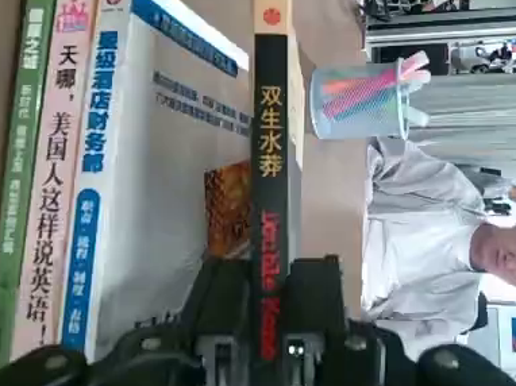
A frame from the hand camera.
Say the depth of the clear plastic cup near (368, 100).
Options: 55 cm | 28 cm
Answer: 55 cm
